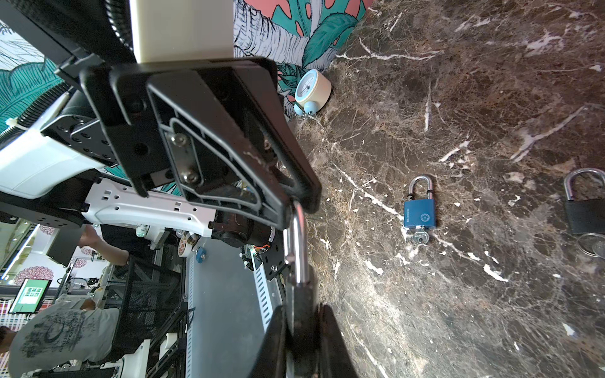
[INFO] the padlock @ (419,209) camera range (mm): 283
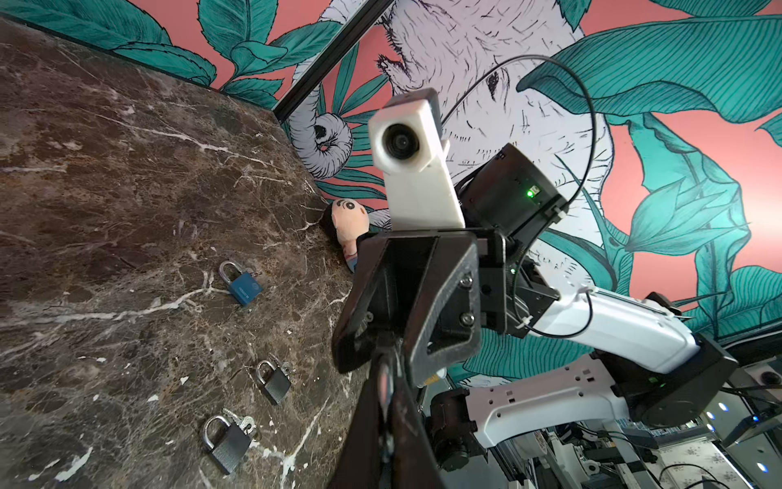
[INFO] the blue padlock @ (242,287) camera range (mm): 379
